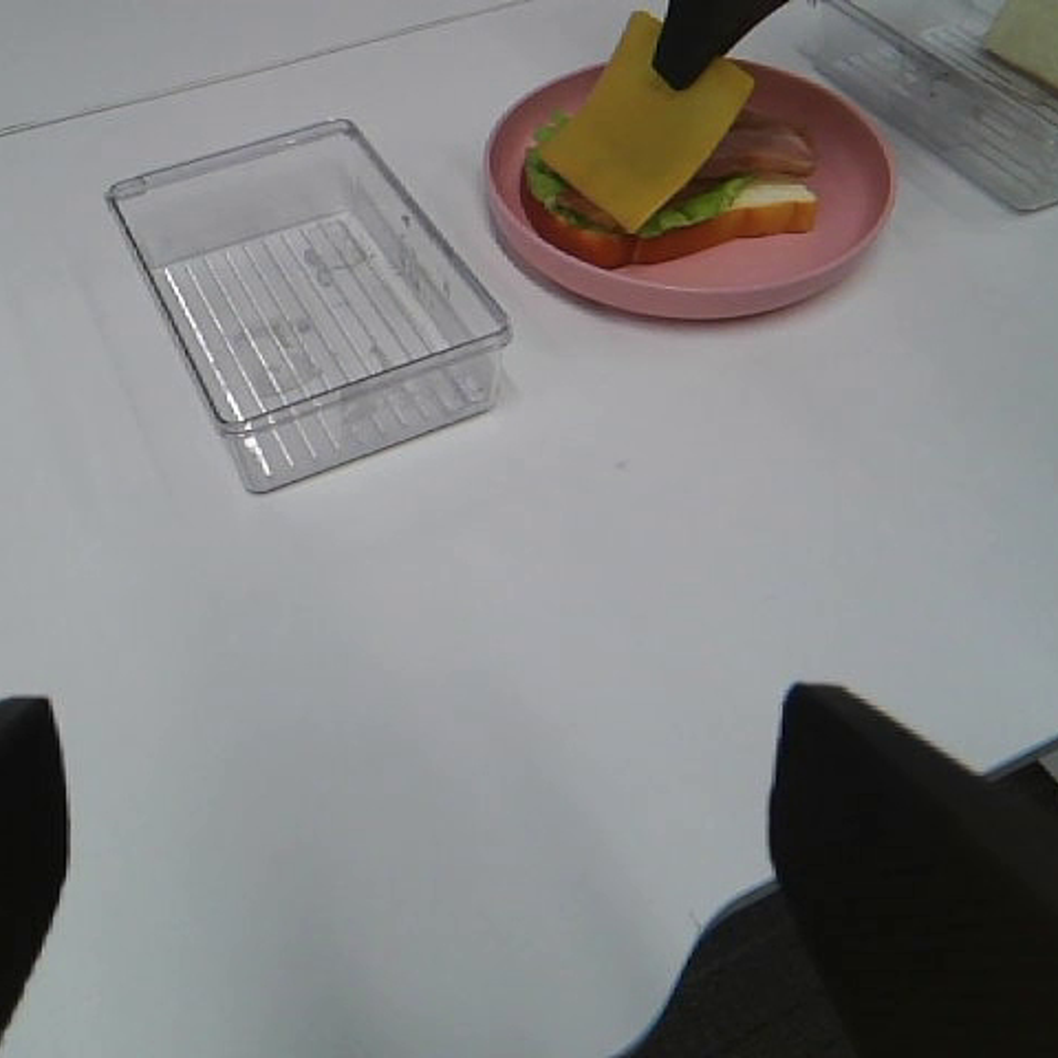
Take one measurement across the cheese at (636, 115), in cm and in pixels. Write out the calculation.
Physical size: about 6.2 cm
Endpoints: (595, 87), (702, 161)
Size in the image = sqrt((702 - 595)^2 + (161 - 87)^2) = 130 px
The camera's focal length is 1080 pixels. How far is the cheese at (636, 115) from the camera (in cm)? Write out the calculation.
Distance = focal length * physical size / size in the image = 1080 * 6.2 / 130 = 51.5 cm
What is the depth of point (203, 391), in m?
0.46
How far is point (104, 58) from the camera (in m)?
0.72
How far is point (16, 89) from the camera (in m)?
0.70
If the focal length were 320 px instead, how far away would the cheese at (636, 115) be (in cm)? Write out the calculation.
Distance = focal length * physical size / size in the image = 320 * 6.2 / 130 = 15.3 cm
